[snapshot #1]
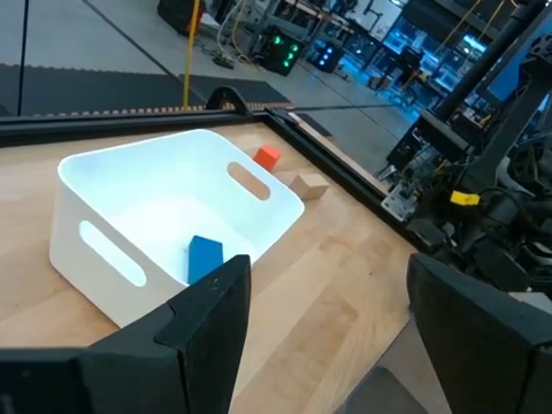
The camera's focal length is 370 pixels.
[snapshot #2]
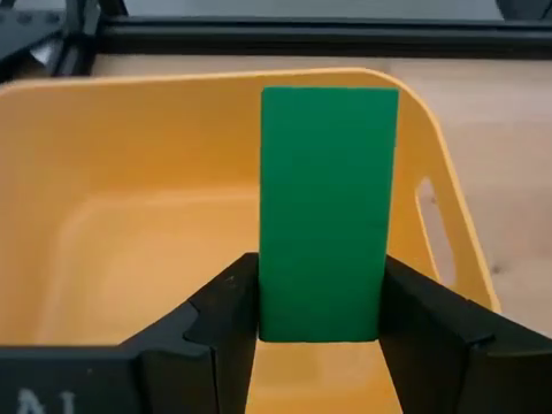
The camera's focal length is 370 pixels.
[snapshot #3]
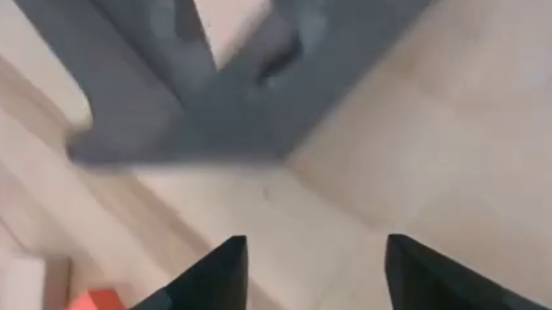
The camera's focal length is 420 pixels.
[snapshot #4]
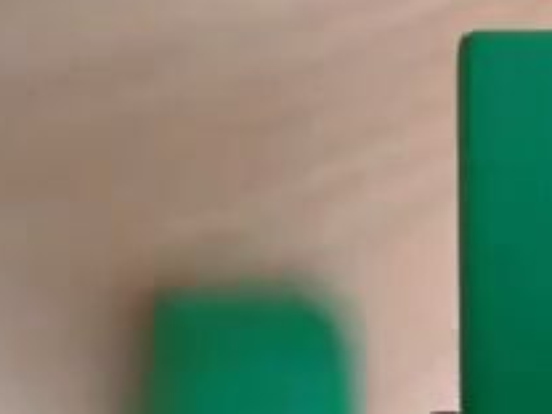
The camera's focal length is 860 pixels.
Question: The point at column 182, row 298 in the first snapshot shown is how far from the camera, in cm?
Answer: Somewhere near 8 cm.

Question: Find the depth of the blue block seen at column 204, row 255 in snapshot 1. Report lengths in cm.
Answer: Around 34 cm.

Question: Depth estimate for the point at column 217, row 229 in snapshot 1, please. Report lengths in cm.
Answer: Approximately 40 cm.

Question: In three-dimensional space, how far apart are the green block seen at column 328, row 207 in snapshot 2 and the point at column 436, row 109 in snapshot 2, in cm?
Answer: I'd say 21 cm.

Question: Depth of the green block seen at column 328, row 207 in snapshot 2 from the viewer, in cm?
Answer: Roughly 9 cm from the viewpoint.

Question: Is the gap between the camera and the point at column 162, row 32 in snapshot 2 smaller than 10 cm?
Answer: no

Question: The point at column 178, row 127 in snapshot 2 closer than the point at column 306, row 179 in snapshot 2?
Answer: no

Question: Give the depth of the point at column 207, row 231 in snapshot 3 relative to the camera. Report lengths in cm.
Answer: 18 cm from the camera.

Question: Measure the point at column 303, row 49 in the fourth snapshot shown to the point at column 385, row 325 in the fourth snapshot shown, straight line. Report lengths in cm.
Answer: Just about 5 cm.

